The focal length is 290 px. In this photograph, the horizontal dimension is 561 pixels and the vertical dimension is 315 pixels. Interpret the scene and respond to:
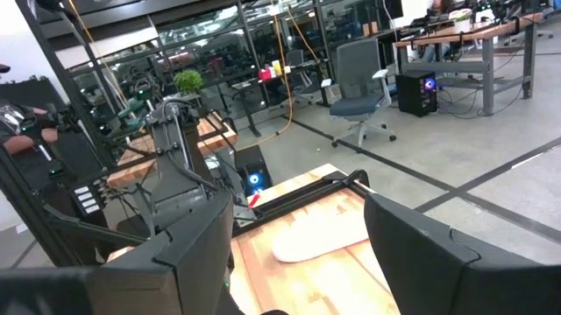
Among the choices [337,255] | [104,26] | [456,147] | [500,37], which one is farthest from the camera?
[104,26]

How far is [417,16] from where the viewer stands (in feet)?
12.34

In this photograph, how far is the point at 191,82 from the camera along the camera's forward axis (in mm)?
2623

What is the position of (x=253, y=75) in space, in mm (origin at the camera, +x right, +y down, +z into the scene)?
(-444, -1406, 4966)

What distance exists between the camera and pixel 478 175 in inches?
88.70

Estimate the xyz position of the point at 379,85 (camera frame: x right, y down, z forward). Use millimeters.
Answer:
(1124, -797, 3185)

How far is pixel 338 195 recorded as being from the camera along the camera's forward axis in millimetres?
830

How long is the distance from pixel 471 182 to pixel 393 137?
46.91 inches

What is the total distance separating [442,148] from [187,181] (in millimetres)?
3011

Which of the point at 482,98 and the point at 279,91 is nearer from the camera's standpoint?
the point at 482,98

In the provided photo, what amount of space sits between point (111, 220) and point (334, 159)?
2234 millimetres

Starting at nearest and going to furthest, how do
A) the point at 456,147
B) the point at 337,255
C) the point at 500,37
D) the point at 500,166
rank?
the point at 337,255 < the point at 500,166 < the point at 456,147 < the point at 500,37

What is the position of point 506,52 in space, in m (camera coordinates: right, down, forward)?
(2.742, -1.264, 3.418)

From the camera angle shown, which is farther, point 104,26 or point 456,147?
point 104,26

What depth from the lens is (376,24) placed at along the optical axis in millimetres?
4303

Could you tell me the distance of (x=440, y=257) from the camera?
0.06 m

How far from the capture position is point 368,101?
315.4 cm

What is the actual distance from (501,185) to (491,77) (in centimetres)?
157.6

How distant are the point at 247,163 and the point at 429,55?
2.93 meters

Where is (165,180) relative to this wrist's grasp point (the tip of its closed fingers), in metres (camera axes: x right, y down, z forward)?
(-0.151, 0.011, 0.241)

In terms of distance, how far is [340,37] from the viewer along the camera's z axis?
188.35 inches

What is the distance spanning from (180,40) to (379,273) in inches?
200.98

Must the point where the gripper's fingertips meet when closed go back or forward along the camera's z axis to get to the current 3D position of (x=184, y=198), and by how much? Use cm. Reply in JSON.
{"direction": "forward", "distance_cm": 21.4}

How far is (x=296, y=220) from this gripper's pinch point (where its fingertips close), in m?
0.68

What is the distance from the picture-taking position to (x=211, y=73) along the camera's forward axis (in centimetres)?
493.4

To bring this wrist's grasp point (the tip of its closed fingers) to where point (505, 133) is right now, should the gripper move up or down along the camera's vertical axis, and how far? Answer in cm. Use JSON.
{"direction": "up", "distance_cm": 24.1}

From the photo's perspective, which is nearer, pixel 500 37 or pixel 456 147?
pixel 456 147
